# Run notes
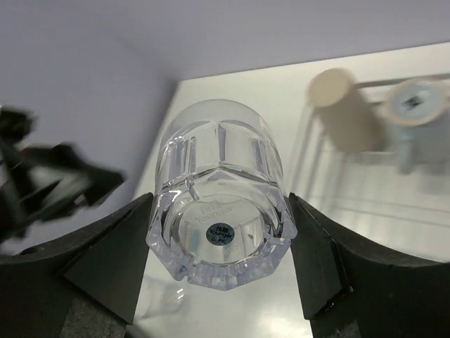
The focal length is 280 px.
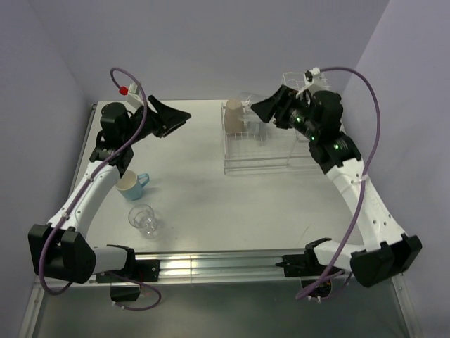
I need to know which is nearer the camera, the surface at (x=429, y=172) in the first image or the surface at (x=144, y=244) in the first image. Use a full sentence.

Looking at the surface at (x=429, y=172) in the first image and the surface at (x=144, y=244) in the first image, what sits nearer the lens is the surface at (x=144, y=244) in the first image.

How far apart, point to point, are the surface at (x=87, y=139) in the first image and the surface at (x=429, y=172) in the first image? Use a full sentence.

The real-world distance between the surface at (x=87, y=139) in the first image and the surface at (x=429, y=172) in the first image is approximately 80.0 cm.

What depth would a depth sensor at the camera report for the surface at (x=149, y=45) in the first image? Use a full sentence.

The camera's distance to the surface at (x=149, y=45) in the first image comes out to 79.6 cm.

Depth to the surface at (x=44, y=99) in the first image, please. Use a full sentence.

From where the picture was taken, the surface at (x=44, y=99) in the first image is about 69.2 cm away.

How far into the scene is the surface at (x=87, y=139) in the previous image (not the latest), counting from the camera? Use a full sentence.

The depth of the surface at (x=87, y=139) in the previous image (not the latest) is 77.7 cm.

